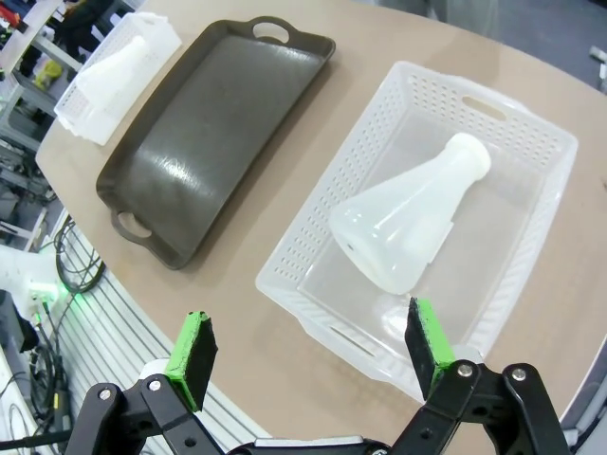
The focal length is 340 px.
1. depth of the point at (42, 237)
In inches, please. No need to be exact.
81 in
2. The point at (88, 352) further away than the point at (428, 249)?
yes
3. From this vantage point, how far off is the point at (66, 285) (inches)? No need to be exact.
28 in
4. In this picture, how far from the camera is the point at (192, 188) (inches)? No need to be exact.
19 in
5. Can you measure the point at (169, 184) to the point at (195, 202) (inches)? No need to be exact.
3 in
